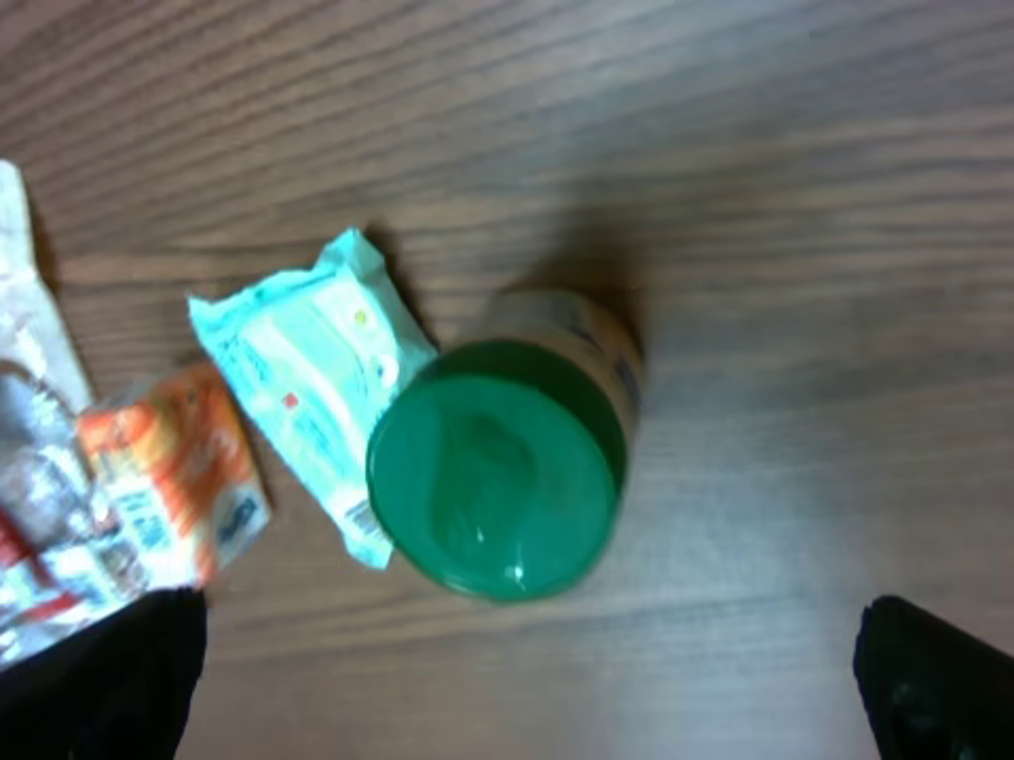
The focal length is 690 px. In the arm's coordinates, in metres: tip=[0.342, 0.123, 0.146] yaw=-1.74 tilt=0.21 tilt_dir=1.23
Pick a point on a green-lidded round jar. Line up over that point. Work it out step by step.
Green-lidded round jar: pixel (503, 433)
Spot straight below the gripper: (600, 397)
Error right in the image ≈ -0.021 m
Error up in the image ≈ -0.007 m
Image right, in the arm's axes = (cos(yaw), sin(yaw)) = (cos(-1.74), sin(-1.74)) = (-0.168, -0.986)
Image up, in the arm's axes = (-sin(yaw), cos(yaw)) = (0.986, -0.168)
Move = error right × image right + error up × image up = -0.021 × (-0.168, -0.986) + (-0.007) × (0.986, -0.168) = (-0.003, 0.022) m
Goal = tip + move = (0.342, 0.123) + (-0.003, 0.022) = (0.339, 0.145) m
Distance to move = √((-0.003)² + 0.022²) = 0.022 m
Already lined up (within 0.02 m)? 0.022 ≥ 0.02, so no
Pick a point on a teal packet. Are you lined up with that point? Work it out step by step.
Teal packet: pixel (315, 345)
Spot straight below the gripper: (600, 397)
Error right in the image ≈ -0.101 m
Error up in the image ≈ -0.010 m, after correcting for the viewing angle (in raw pixels, the point is above the landing spot)
Image right, in the arm's axes = (cos(yaw), sin(yaw)) = (cos(-1.74), sin(-1.74)) = (-0.168, -0.986)
Image up, in the arm's axes = (-sin(yaw), cos(yaw)) = (0.986, -0.168)
Move = error right × image right + error up × image up = -0.101 × (-0.168, -0.986) + (-0.010) × (0.986, -0.168) = (0.007, 0.101) m
Goal = tip + move = (0.342, 0.123) + (0.007, 0.101) = (0.349, 0.224) m
Distance to move = √(0.007² + 0.101²) = 0.101 m
Lined up (within 0.02 m)? 0.101 ≥ 0.02, so no
